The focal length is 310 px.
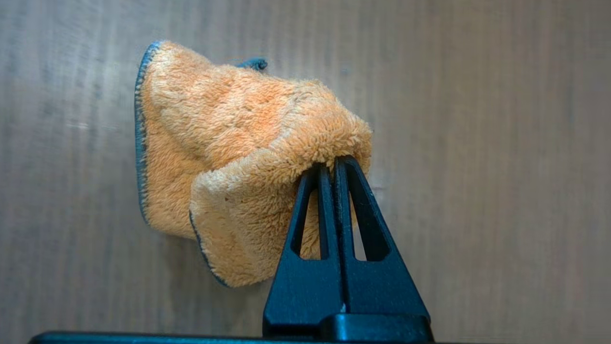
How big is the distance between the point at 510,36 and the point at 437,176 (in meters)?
0.121

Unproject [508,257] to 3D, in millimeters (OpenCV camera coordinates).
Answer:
(167, 70, 252)

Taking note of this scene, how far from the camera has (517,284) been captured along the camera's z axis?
0.838ft

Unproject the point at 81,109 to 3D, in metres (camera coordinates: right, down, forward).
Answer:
(-0.154, -0.043, 0.213)

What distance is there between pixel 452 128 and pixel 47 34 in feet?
0.959

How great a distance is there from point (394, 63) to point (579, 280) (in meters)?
0.243

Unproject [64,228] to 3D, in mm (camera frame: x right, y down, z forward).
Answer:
(-171, 40, 219)

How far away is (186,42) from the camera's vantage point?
215 mm

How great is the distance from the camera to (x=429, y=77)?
0.764ft

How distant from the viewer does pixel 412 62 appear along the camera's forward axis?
23.1 centimetres

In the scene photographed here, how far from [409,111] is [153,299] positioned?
23.7cm

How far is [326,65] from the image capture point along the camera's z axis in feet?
0.740

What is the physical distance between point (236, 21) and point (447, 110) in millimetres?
168

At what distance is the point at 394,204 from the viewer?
239 mm

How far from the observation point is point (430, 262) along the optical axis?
24.5cm

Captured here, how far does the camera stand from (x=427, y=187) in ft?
0.788

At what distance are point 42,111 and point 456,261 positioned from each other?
1.058ft

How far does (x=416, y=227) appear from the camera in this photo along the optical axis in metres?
0.242
